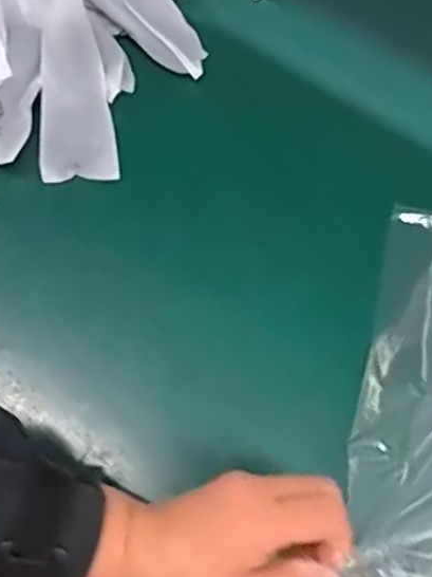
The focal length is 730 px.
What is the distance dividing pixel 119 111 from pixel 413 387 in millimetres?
310

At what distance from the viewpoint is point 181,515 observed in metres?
0.382

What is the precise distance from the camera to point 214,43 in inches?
24.26

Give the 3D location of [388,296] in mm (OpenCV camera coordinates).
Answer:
(129, 6, 560)

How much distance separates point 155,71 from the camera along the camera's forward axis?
1.966 ft

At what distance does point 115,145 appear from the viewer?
0.574m

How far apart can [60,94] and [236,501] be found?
1.114 ft

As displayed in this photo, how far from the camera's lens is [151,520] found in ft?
1.260

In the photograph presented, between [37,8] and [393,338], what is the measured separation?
0.375m

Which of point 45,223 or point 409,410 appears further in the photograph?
point 45,223

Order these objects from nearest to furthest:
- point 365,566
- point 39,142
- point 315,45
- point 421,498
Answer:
1. point 365,566
2. point 421,498
3. point 39,142
4. point 315,45

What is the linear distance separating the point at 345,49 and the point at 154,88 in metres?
0.180

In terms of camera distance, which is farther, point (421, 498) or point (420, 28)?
point (420, 28)

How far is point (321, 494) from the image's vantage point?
381 millimetres

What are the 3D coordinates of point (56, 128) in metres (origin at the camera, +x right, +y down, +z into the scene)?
(-0.124, -0.124, 0.554)

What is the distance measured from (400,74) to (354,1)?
0.255ft

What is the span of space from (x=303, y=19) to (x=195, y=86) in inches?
4.88

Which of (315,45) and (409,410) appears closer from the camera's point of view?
(409,410)

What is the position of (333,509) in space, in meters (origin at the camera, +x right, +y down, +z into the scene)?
(0.058, 0.110, 0.375)

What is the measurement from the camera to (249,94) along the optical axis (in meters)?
0.617

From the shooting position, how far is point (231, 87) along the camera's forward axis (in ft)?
2.015

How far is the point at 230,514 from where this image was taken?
1.221ft

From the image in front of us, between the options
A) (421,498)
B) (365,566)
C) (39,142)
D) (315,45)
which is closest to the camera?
(365,566)
